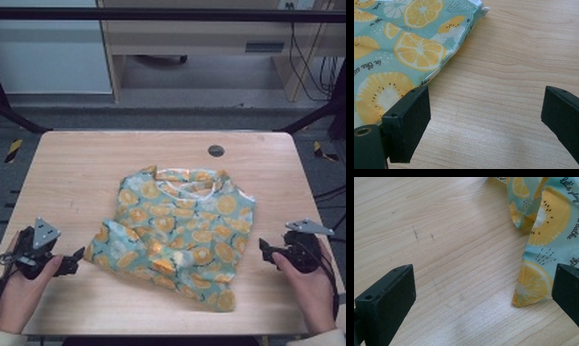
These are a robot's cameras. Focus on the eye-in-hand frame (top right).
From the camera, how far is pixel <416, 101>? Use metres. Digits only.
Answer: 0.079
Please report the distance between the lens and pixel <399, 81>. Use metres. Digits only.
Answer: 0.138
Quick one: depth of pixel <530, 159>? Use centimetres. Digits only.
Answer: 11.9
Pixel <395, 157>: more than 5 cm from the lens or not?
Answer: Yes.
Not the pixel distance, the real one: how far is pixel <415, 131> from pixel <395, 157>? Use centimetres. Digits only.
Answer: 1.4
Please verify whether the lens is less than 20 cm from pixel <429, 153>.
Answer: Yes.
